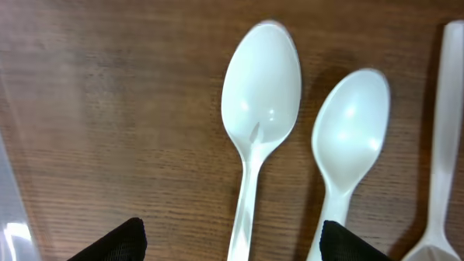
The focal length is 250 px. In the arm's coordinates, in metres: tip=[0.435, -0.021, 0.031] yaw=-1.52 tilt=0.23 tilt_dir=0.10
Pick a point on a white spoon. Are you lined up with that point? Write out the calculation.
White spoon: pixel (432, 260)
Where the gripper would land: (233, 188)
Offset right in the image ≈ 0.106 m
Offset up in the image ≈ -0.037 m
Image right, in the arm's axes = (cos(yaw), sin(yaw)) = (cos(-1.52), sin(-1.52)) = (0.051, -0.999)
Image up, in the arm's axes = (-sin(yaw), cos(yaw)) = (0.999, 0.051)
Move = offset right · image right + offset up · image up = 0.106 · (0.051, -0.999) + (-0.037) · (0.999, 0.051) = (-0.032, -0.108) m
New position = tip + move = (0.435, -0.021) + (-0.032, -0.108) = (0.403, -0.129) m
Distance to move = √((-0.032)² + (-0.108)²) = 0.113 m
Lined up (within 0.02 m)? 0.113 ≥ 0.02, so no
